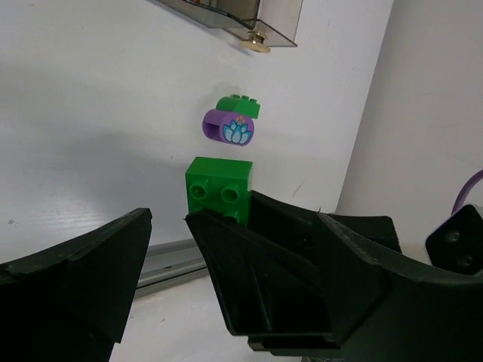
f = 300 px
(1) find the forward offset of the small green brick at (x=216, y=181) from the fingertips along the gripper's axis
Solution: 1.0 cm.
